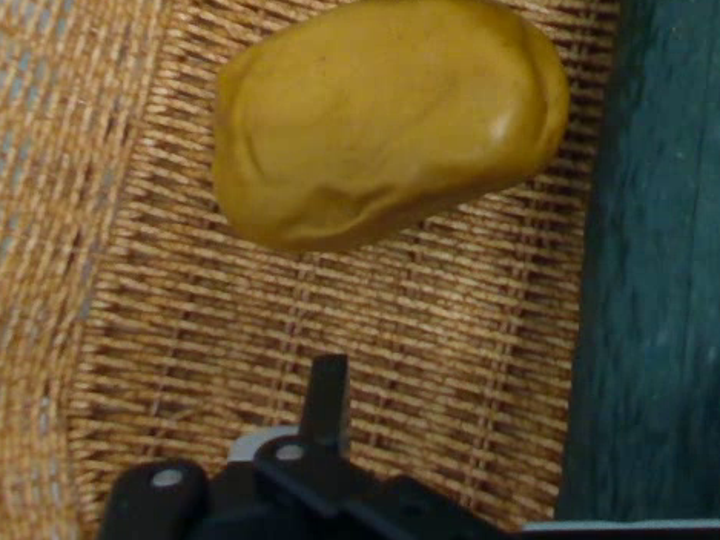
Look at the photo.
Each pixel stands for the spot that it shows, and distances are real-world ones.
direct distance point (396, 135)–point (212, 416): 10 cm
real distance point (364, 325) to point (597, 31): 10 cm
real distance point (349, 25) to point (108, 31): 8 cm
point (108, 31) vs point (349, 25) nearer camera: point (349, 25)
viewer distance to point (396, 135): 21 cm
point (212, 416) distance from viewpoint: 25 cm
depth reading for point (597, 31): 25 cm
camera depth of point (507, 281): 25 cm
